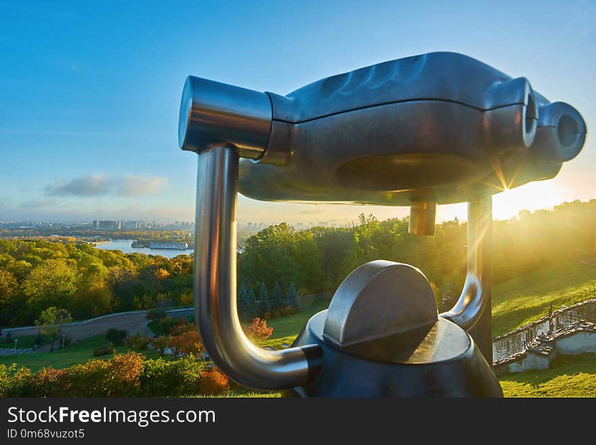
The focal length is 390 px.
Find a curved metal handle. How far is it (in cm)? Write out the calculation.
Pixel: (223, 286)
Opposite edges: (199, 154), (262, 387)
Size in pixels = sqrt((262 - 199)^2 + (387 - 154)^2) = 241 px
Physical size: about 32.3 cm
Distance = focal length * physical size / size in pixels = 390 * 32.3 / 241 = 52.3 cm
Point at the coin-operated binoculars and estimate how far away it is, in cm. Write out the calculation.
Pixel: (371, 164)
Opposite edges: (225, 371), (496, 70)
Size in pixels = sqrt((496 - 225)^2 + (371 - 70)^2) = 405 px
Physical size: about 54.2 cm
Distance = focal length * physical size / size in pixels = 390 * 54.2 / 405 = 52.2 cm
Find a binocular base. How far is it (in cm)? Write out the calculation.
Pixel: (401, 367)
Opposite edges: (293, 345), (490, 367)
Size in pixels = sqrt((490 - 293)^2 + (367 - 345)^2) = 198 px
Physical size: about 27.6 cm
Distance = focal length * physical size / size in pixels = 390 * 27.6 / 198 = 54.4 cm
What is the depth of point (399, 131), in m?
0.47
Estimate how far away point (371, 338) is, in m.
0.57
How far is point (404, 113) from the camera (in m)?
0.47
